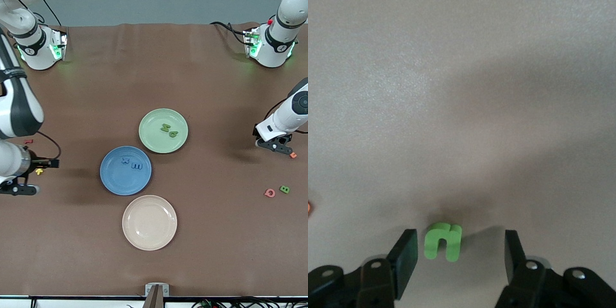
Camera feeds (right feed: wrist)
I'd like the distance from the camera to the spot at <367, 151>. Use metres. 0.159 metres.
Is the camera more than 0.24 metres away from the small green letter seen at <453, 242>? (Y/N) N.
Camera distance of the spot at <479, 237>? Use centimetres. 16.8 centimetres.
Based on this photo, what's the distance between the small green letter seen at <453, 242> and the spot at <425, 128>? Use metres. 0.076 metres.
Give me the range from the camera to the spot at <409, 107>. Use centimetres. 15.0 centimetres.
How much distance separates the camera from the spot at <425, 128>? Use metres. 0.153 metres.
